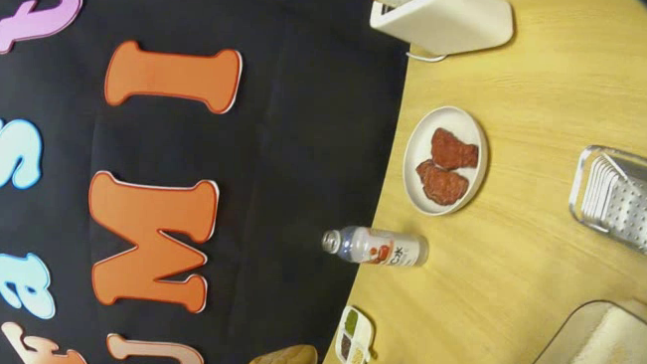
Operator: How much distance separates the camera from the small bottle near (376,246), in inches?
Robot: 19.7 in
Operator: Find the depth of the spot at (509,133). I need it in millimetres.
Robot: 415 mm
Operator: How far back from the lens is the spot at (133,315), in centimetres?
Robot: 65.5 cm
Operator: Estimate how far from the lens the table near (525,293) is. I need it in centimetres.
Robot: 33.7 cm
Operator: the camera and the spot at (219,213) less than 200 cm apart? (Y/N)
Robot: Y
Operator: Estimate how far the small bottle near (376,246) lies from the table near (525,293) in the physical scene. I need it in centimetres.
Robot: 25.2 cm
